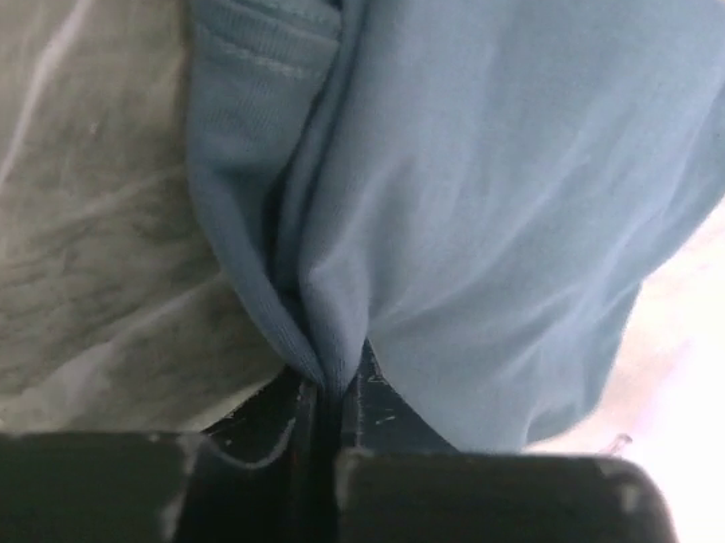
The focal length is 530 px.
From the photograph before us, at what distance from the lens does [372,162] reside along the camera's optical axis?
0.110 m

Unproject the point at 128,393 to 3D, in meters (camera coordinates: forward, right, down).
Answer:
(0.120, -0.054, 0.028)

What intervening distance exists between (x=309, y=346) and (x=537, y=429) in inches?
5.79

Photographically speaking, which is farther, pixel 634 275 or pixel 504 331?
pixel 634 275

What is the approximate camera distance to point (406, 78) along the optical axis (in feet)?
0.357

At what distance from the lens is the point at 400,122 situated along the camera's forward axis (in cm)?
11.2

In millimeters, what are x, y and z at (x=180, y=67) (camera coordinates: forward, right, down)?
(89, -31, -35)

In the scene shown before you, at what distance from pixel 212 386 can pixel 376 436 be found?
0.236 feet

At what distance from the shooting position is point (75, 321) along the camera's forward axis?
4.00 inches

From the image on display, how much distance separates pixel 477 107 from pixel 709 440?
71.3cm

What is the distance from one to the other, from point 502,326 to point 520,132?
2.56 inches

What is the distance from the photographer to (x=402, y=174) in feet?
0.388

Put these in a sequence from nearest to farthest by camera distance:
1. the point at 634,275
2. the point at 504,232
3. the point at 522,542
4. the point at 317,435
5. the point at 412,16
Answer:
the point at 522,542 < the point at 317,435 < the point at 412,16 < the point at 504,232 < the point at 634,275

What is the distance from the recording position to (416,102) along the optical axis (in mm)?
114

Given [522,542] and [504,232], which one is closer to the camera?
[522,542]

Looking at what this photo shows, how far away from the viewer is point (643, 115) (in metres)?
0.170

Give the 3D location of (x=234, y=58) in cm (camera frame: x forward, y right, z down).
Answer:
(9.2, -2.2, -3.7)

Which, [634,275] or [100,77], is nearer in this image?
[100,77]

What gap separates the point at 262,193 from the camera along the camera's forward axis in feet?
0.355

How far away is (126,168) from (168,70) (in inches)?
0.73

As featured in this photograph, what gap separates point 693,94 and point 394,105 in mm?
129

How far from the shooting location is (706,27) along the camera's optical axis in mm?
170

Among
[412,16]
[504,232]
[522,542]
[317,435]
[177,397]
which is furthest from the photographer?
[504,232]
